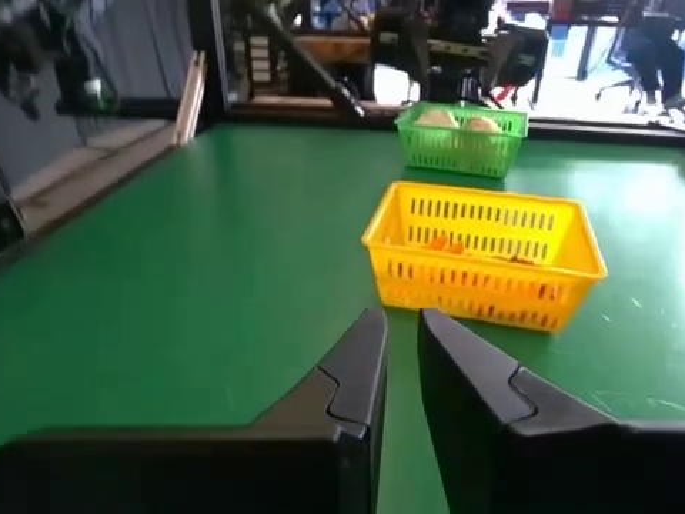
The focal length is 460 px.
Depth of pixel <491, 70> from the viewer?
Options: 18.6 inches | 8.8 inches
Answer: 18.6 inches
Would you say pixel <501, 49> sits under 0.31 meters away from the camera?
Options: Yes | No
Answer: No
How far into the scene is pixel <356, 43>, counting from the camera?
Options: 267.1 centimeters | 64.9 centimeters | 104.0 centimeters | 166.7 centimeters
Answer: 166.7 centimeters
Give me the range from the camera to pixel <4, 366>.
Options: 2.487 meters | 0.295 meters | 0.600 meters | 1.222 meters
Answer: 0.295 meters
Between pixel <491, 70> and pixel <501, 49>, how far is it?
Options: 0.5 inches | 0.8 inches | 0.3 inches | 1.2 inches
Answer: 1.2 inches
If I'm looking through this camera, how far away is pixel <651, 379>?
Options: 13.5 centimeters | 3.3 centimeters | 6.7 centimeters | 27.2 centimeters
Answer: 27.2 centimeters
